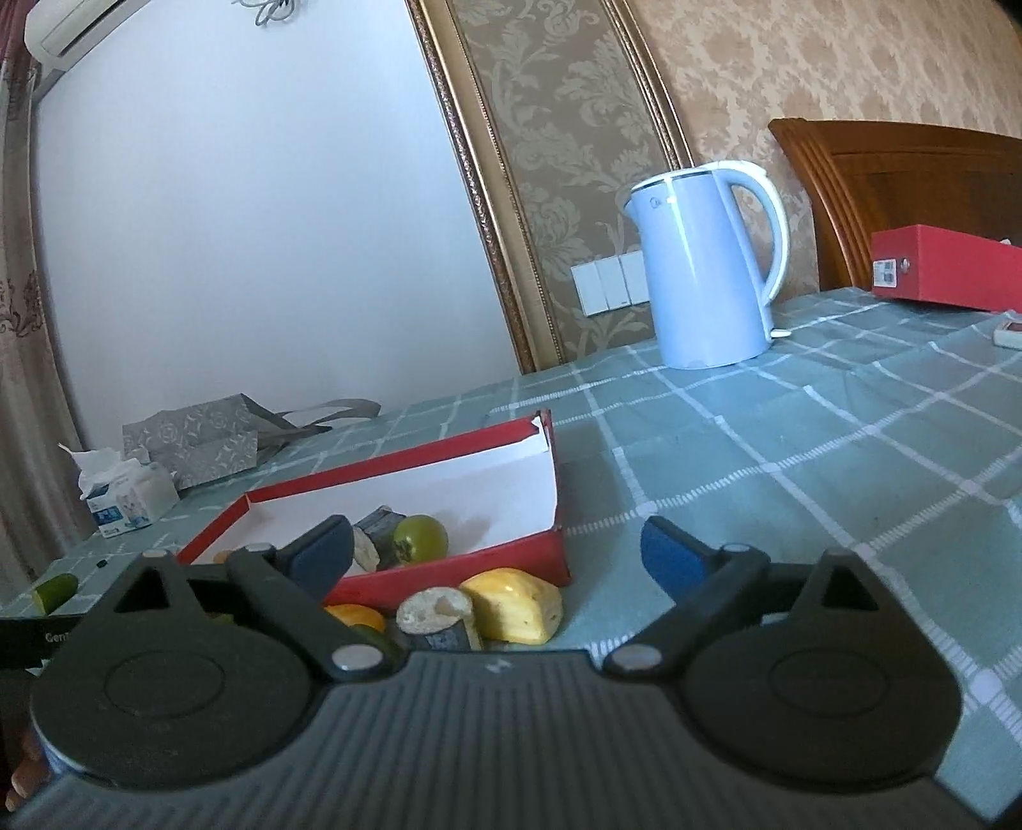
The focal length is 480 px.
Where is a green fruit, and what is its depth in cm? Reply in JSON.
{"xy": [420, 537], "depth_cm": 27.1}
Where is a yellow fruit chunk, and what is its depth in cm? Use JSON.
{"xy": [516, 606], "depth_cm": 19.1}
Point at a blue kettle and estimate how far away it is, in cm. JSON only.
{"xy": [711, 298], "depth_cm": 49.2}
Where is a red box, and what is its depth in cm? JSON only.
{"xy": [495, 477], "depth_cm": 38.3}
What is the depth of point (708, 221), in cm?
47.3
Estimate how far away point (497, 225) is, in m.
0.764
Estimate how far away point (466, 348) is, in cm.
91.1
